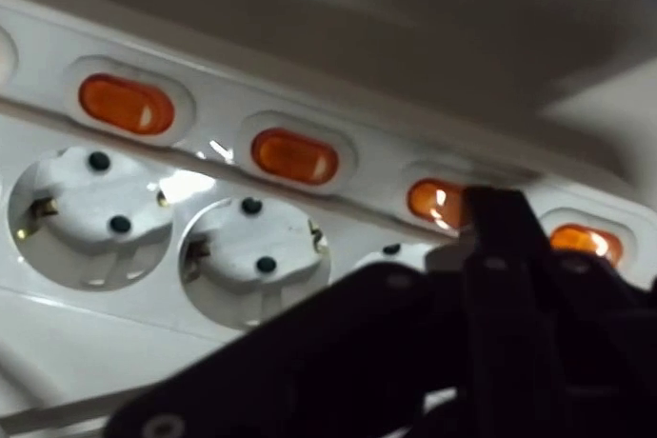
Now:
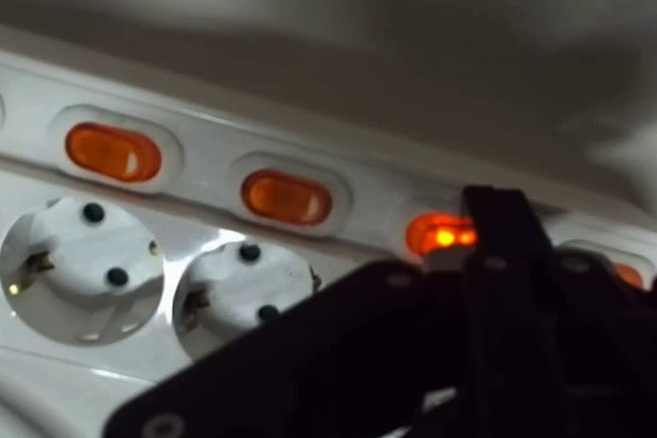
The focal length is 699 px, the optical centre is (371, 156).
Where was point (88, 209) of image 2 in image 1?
[93, 157]
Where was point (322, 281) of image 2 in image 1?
[322, 237]
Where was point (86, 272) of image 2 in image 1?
[89, 219]
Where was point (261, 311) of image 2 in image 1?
[260, 263]
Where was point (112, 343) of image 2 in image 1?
[118, 289]
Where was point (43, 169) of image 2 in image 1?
[55, 118]
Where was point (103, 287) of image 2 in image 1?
[106, 234]
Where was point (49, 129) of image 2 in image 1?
[63, 79]
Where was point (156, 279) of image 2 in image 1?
[160, 229]
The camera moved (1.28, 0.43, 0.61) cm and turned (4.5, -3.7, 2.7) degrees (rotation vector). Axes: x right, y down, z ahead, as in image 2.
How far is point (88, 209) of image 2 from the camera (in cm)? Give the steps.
In image 1: (93, 157)
Lens distortion: small
Without the rotation = (93, 157) rotated by (-4.5, 3.7, -2.7) degrees = (145, 223)
Shift in x = 145 - 88 = 57 px
Pixels from centre = 145 - 371 = -226 px
Depth = (focal length * move right - pixels from centre * move ahead) / shift = (699 * 1.28 - (-226) * 0.61) / 57 = (894.72 - (-137.86)) / 57 = 1032.58 / 57 = 18.1 cm
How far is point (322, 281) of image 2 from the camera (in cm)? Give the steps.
In image 1: (322, 237)
Lens distortion: small
Without the rotation = (322, 237) rotated by (-4.5, 3.7, -2.7) degrees = (372, 294)
Shift in x = 372 - 322 = 50 px
Pixels from centre = 372 - 371 = 1 px
Depth = (focal length * move right - pixels from centre * move ahead) / shift = (699 * 1.28 - 1 * 0.61) / 50 = (894.72 - 0.61) / 50 = 894.11 / 50 = 17.9 cm
